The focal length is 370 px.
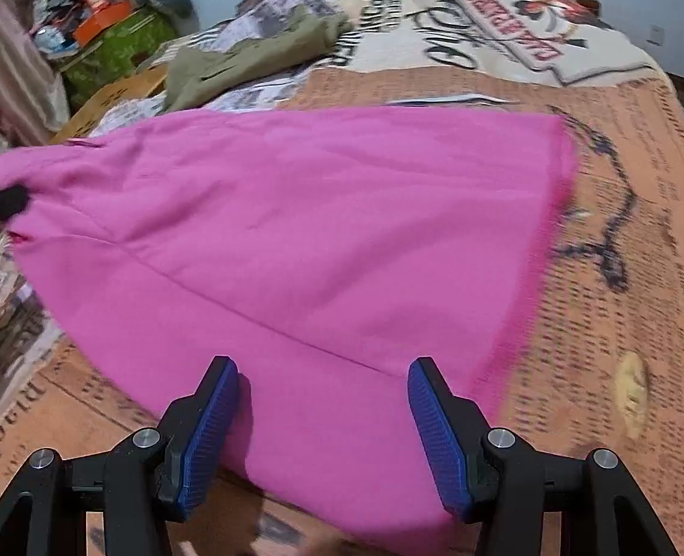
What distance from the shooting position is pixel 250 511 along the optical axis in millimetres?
93

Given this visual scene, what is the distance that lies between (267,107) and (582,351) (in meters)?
0.336

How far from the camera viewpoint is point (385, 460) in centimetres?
10.0

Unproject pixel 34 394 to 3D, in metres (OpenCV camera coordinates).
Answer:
(-0.141, 0.055, 0.122)

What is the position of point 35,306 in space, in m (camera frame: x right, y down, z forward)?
(-0.190, 0.018, 0.175)

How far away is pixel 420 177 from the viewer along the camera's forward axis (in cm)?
18.6

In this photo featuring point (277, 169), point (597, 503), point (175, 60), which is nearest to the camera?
point (597, 503)

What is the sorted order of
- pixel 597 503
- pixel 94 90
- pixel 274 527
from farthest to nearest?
pixel 94 90
pixel 274 527
pixel 597 503

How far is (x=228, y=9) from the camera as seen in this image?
1.346 m

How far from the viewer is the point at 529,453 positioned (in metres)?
0.068

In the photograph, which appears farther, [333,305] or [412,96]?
[412,96]

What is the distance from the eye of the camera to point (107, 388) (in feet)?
0.402

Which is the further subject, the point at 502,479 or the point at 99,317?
the point at 99,317

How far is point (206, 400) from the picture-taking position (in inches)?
3.41

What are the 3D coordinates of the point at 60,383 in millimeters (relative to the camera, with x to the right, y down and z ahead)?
(-125, 48, 127)

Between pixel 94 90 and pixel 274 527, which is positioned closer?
pixel 274 527

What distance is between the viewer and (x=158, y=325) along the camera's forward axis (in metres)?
0.138

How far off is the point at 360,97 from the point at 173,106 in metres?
0.300

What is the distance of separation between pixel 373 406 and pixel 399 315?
3.8cm

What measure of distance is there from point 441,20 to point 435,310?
51.8 cm

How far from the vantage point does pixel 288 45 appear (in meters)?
0.366

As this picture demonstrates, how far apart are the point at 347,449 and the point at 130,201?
0.553ft

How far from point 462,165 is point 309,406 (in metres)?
0.150
